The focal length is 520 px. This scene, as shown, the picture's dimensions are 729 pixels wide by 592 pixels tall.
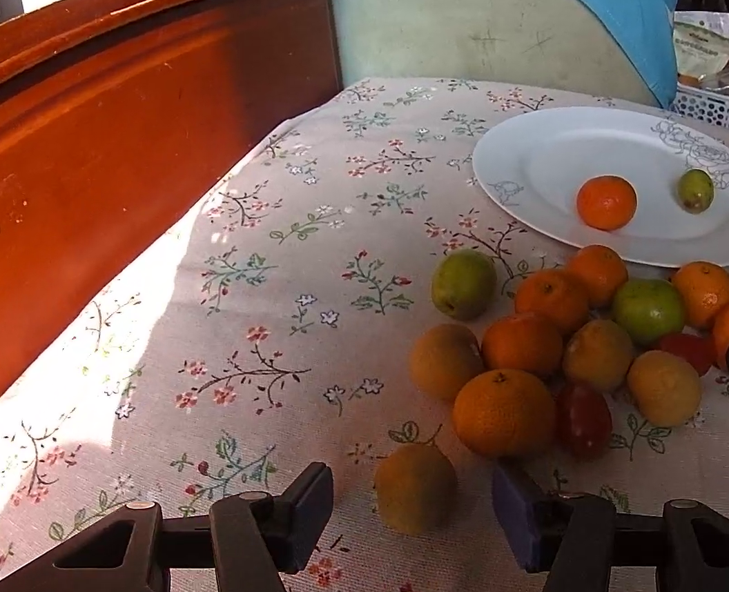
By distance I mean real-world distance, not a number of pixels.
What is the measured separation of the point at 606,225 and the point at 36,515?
30.1cm

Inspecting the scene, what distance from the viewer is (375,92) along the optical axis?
461 mm

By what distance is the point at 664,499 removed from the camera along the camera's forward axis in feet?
0.460

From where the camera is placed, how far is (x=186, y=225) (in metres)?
0.322

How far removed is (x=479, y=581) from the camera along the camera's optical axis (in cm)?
13.3

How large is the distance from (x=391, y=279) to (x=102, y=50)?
0.221 meters

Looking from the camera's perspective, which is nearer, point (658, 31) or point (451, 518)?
point (451, 518)

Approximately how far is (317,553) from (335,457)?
38 mm

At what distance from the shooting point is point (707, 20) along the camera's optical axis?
1.082m

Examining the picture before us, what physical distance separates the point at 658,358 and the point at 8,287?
1.022 feet

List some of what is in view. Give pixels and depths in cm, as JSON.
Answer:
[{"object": "white plate", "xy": [520, 162], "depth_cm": 31.6}, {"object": "red-brown wooden headboard", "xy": [70, 147], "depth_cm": 25.5}, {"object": "brown kiwi", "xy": [415, 487], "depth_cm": 14.1}]

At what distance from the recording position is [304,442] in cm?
18.5

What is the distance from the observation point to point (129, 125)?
0.290 m

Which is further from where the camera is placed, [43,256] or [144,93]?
[144,93]

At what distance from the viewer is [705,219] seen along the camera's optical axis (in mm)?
254

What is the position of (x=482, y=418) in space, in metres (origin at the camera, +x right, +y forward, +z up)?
(0.036, 0.153, -0.038)

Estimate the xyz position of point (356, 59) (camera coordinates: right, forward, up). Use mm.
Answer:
(-13, 496, 246)

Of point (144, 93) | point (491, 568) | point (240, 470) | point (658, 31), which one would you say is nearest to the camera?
point (491, 568)
